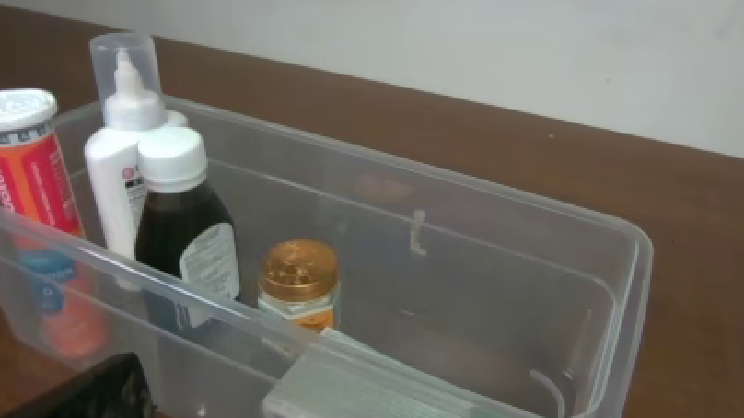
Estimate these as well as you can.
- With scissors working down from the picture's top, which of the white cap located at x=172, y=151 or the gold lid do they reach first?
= the white cap
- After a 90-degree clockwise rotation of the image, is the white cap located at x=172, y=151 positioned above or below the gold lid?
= above
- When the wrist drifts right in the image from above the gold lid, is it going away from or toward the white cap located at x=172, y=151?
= away from
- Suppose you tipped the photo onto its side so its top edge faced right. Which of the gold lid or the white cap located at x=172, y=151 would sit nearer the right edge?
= the white cap
